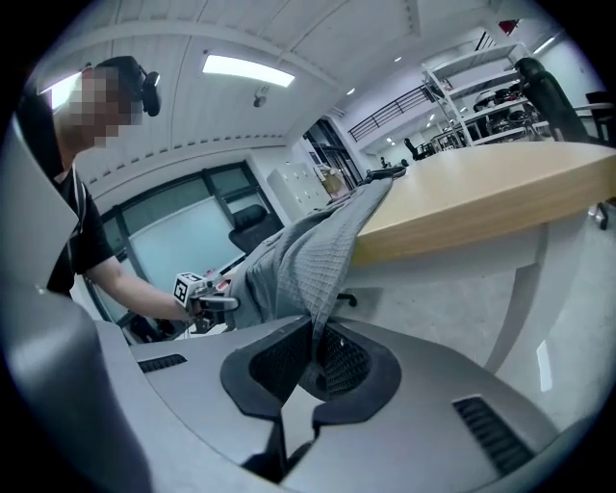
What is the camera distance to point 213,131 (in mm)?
1780

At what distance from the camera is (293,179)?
2.622m

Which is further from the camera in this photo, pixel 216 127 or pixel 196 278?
pixel 216 127

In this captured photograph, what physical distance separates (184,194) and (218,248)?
1.222m

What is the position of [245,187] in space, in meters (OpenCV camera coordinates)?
(-1.452, -1.219, 2.744)

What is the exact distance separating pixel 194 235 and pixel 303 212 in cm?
194.8

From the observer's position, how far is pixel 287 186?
2.503 metres

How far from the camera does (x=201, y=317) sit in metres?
0.304

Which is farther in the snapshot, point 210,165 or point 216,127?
point 210,165

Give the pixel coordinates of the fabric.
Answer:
(309,259)

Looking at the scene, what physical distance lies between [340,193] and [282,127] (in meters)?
2.368

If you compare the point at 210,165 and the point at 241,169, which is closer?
the point at 210,165

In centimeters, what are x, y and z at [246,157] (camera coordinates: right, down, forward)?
(-149.4, -192.1, 270.9)

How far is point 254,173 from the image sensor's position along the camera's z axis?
2.808 m

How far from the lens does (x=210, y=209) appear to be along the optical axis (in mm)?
2255

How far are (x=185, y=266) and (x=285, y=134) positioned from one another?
3.668 metres

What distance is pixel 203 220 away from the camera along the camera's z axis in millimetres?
2156

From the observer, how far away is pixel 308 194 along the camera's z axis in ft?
9.209
